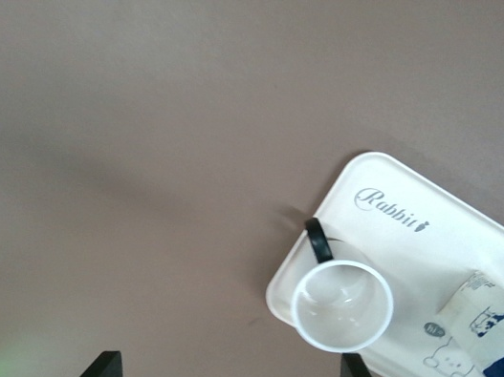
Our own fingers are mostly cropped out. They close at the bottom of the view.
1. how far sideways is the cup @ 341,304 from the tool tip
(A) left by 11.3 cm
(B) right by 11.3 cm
(B)
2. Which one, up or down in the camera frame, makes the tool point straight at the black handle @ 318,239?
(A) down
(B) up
(B)
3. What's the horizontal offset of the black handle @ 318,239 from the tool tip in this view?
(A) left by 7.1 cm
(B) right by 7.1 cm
(B)
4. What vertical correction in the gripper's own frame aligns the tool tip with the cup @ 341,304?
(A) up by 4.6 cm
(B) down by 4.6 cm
(B)
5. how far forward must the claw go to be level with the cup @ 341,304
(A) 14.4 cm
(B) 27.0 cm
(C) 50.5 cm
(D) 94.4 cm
(B)
